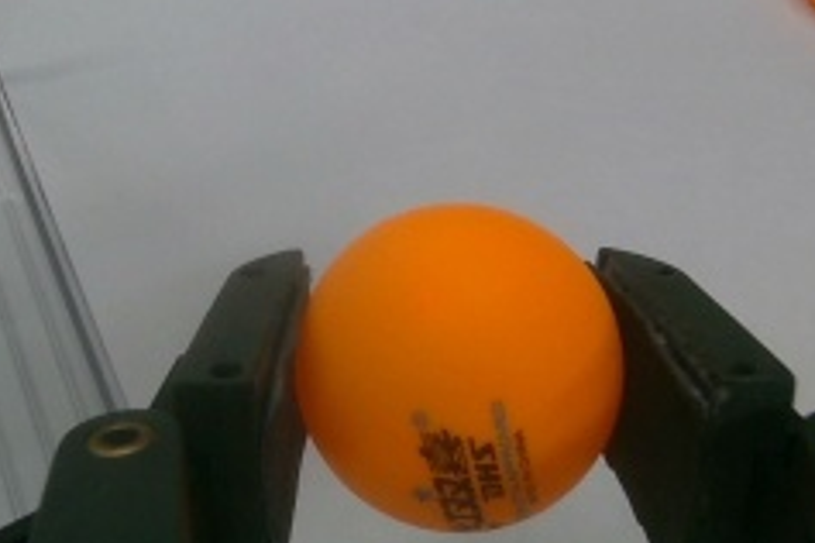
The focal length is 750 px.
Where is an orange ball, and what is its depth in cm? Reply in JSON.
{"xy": [462, 338], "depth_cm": 7.4}
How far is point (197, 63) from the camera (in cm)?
27.7
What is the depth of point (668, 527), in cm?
7.7
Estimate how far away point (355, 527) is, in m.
0.187
